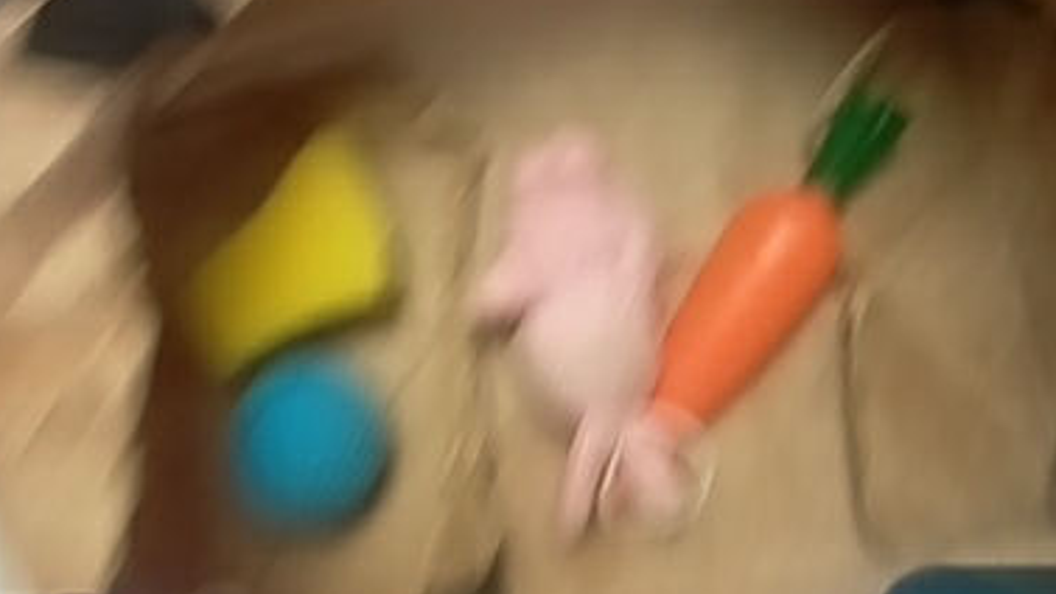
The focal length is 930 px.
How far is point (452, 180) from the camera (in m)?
0.26
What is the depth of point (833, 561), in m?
0.25
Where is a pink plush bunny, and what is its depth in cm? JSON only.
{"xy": [572, 275], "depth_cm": 22.6}
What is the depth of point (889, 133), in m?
0.24
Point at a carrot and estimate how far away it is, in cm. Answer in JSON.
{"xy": [774, 261], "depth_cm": 23.6}
